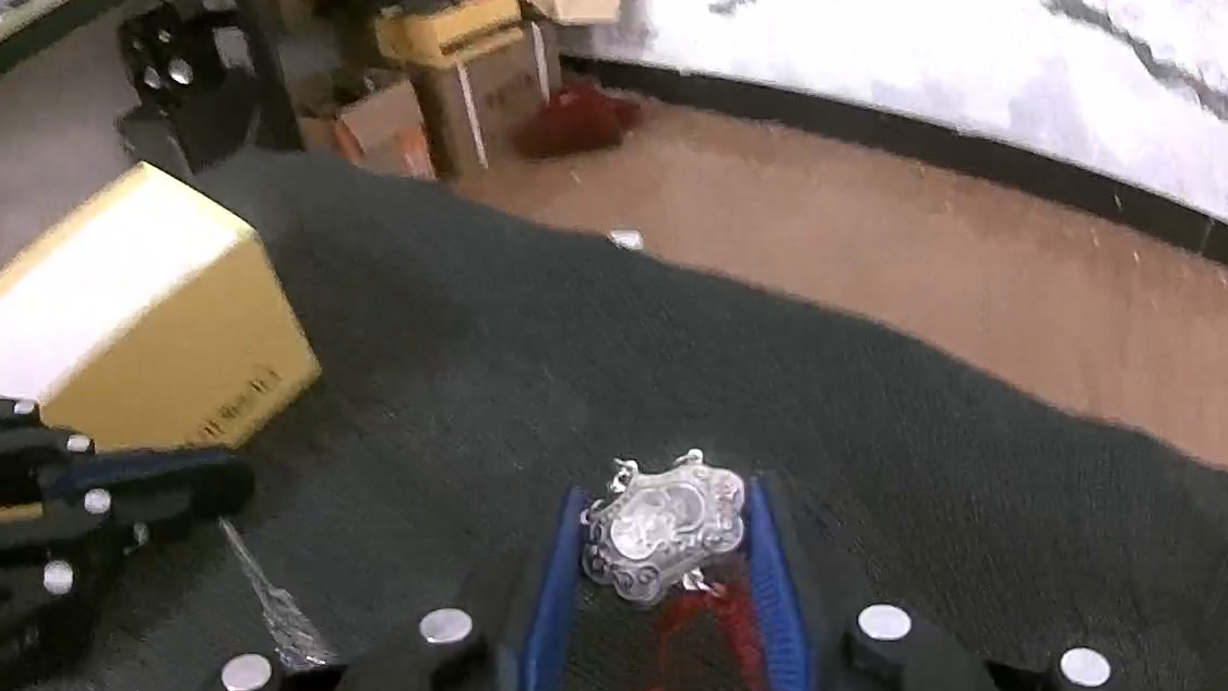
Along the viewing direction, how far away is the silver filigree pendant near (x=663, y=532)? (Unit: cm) 11.8 centimeters
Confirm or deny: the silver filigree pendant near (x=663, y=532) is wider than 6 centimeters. no
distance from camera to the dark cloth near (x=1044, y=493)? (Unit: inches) 11.2 inches
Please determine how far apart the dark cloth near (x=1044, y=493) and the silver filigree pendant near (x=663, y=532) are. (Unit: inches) 10.0 inches
